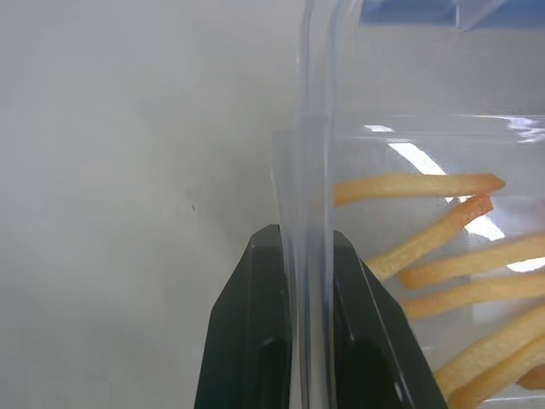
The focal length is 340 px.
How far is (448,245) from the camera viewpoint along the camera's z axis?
0.429ft

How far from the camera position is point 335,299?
67 mm

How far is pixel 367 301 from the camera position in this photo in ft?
0.216

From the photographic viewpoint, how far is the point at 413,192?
13.4 centimetres

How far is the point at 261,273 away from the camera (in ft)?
0.229

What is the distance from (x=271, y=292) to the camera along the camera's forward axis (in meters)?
0.066

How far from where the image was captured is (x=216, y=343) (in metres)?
0.062

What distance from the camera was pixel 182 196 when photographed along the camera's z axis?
0.526 ft

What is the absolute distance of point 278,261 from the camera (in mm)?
73
